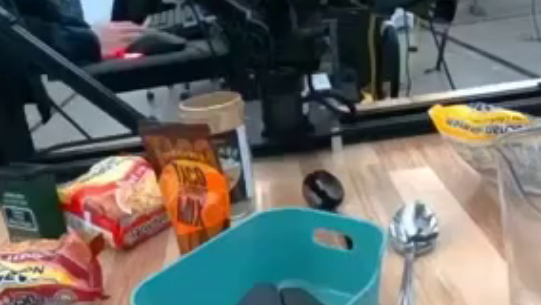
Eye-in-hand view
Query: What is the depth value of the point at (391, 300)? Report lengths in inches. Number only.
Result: 16.9
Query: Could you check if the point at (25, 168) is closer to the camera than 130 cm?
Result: Yes.
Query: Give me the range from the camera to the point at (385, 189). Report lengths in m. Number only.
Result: 0.609
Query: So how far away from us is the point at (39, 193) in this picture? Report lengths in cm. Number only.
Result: 54.5
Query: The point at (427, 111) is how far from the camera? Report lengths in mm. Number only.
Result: 812
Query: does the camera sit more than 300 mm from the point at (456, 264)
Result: Yes.
